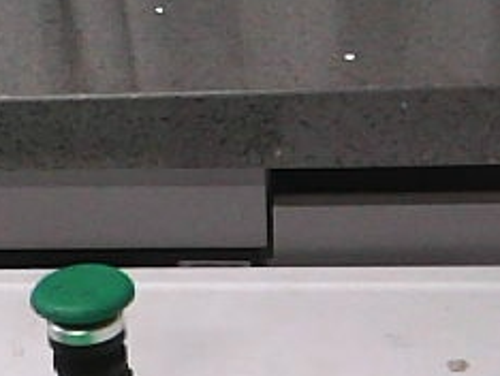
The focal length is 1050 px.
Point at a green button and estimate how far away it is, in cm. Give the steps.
Position in the image: (84, 295)
Edge pixels: (33, 303), (132, 289)
Apparent span = √((132 - 33)² + (303 - 289)²) = 100 px
True span ≈ 3.7 cm
Distance = focal length × true span / apparent span = 1050 × 3.7 / 100 = 38.9 cm
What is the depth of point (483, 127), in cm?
49.6
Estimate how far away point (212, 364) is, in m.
0.478
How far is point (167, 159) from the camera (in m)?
0.525
